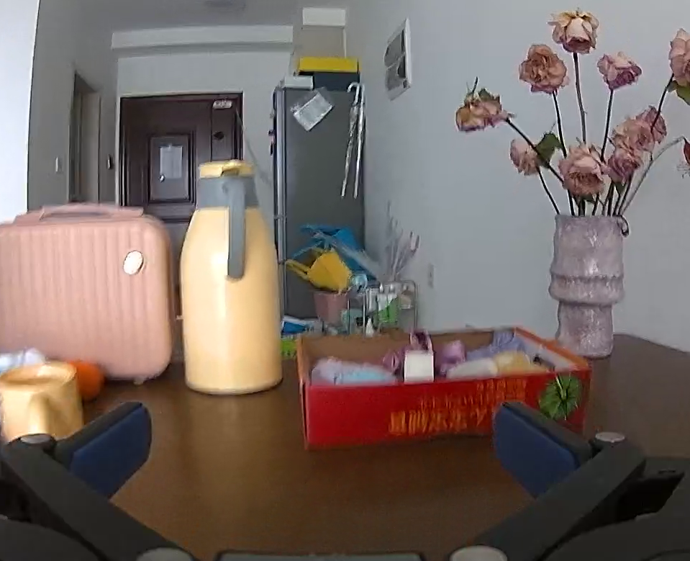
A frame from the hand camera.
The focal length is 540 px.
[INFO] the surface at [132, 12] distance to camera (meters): 3.76
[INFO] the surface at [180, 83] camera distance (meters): 4.64
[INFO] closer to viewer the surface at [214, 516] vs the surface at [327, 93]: surface at [214, 516]
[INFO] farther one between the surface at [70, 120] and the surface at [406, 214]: surface at [70, 120]
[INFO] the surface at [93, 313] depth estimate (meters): 0.69
